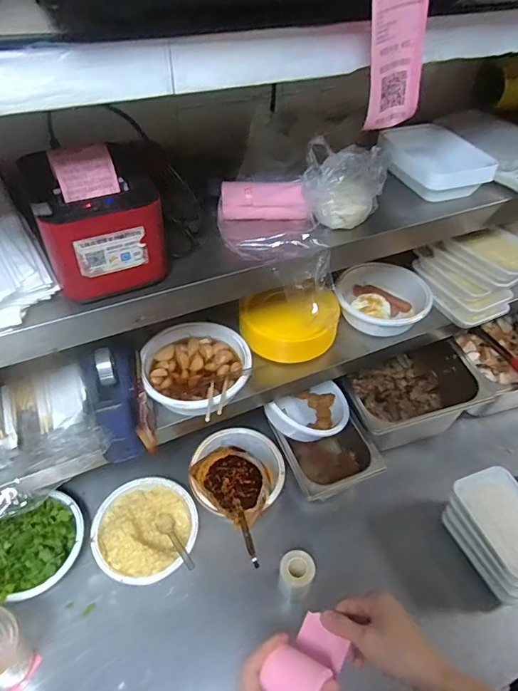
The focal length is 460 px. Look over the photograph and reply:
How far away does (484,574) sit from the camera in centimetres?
75.7

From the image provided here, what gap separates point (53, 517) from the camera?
78.4 centimetres

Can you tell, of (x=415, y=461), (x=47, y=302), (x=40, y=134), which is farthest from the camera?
(x=415, y=461)

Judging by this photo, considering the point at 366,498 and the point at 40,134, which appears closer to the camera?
the point at 40,134

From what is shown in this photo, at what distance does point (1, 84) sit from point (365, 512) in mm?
862

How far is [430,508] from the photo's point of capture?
3.011 feet

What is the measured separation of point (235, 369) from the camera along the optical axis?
731mm

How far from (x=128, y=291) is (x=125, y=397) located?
0.590 ft

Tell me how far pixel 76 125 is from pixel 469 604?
101.2 centimetres

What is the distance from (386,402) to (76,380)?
63.8 centimetres

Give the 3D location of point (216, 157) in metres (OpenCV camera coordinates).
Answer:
(-0.064, -0.285, 0.697)

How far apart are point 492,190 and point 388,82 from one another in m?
0.373

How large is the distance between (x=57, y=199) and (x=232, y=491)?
0.563 metres

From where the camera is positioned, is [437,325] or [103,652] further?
[437,325]

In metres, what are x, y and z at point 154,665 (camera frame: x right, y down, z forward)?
(-0.156, 0.475, 0.683)

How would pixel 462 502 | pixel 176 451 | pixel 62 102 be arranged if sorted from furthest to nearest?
pixel 176 451 > pixel 462 502 > pixel 62 102

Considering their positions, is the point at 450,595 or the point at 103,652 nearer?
the point at 103,652

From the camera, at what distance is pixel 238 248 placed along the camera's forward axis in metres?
0.583

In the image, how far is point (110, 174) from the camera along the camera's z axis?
0.476 meters

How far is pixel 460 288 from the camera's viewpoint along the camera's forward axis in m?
0.825

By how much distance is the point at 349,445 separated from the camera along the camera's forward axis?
2.959ft

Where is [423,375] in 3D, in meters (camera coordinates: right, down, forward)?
(0.369, 0.068, 1.029)

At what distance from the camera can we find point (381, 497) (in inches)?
36.51
